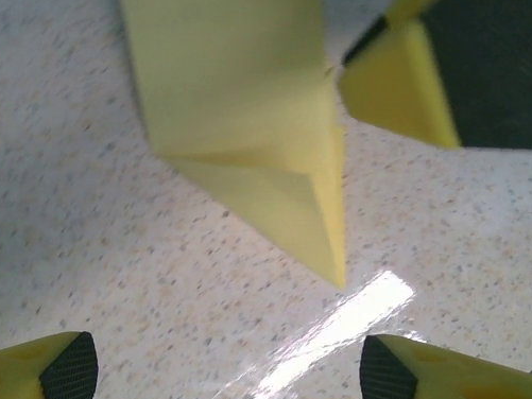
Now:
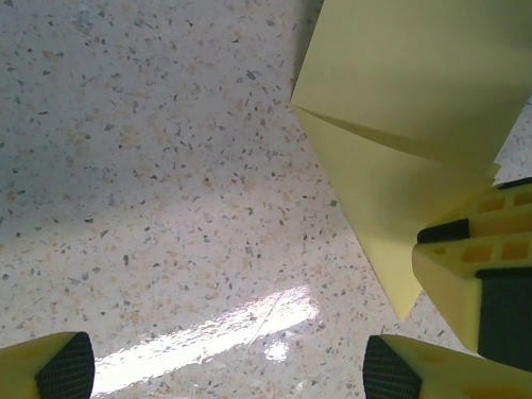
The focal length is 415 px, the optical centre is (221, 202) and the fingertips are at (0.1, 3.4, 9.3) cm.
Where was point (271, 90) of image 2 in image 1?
[132, 150]
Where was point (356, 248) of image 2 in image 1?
[264, 243]
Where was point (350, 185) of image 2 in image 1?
[234, 193]
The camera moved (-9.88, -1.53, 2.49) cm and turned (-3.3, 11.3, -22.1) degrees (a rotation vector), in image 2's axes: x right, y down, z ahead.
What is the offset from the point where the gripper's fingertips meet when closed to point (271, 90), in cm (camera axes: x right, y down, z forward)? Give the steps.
In image 1: (132, 150)
Lens distortion: small
With the camera's turn undone = (132, 150) rotated by (3.3, -11.3, 22.1) degrees = (76, 74)
Shift in x = 76 - 271 = -195 px
Pixels from centre = 76 - 221 = -145 px
Depth = (focal length × move right - pixels from centre × move ahead) / shift = (415 × (-9.88) - (-145) × 2.49) / (-195) = (-4100.2 - (-361.05)) / (-195) = -3739.15 / (-195) = 19.2 cm
Right of the camera = (x - centre x) × depth / focal length = (271 - 221) × 19.2 / 415 = 2.3 cm
Down from the camera = (y - centre y) × depth / focal length = (90 - 202) × 19.2 / 415 = -5.2 cm
Offset = (right, down, depth) - fingertips = (2.3, -5.2, 19.2) - (0.1, 3.4, 9.3) = (2.2, -8.6, 9.9) cm
If I closed now, would that point be between the fingertips? no
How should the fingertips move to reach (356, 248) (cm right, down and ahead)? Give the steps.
In image 1: (264, 243)
Lens distortion: small
With the camera's turn undone = (264, 243) rotated by (3.3, -11.3, 22.1) degrees = (170, 217)
Shift in x = 170 - 356 = -186 px
Pixels from centre = 170 - 221 = -51 px
Depth = (focal length × move right - pixels from centre × move ahead) / shift = (415 × (-9.88) - (-51) × 2.49) / (-186) = (-4100.2 - (-126.99)) / (-186) = -3973.21 / (-186) = 21.4 cm
Right of the camera = (x - centre x) × depth / focal length = (356 - 221) × 21.4 / 415 = 7.0 cm
Down from the camera = (y - centre y) × depth / focal length = (248 - 202) × 21.4 / 415 = 2.4 cm
Offset = (right, down, depth) - fingertips = (7.0, 2.4, 21.4) - (0.1, 3.4, 9.3) = (6.9, -1.0, 12.1) cm
If I closed now, would that point be between the fingertips? no
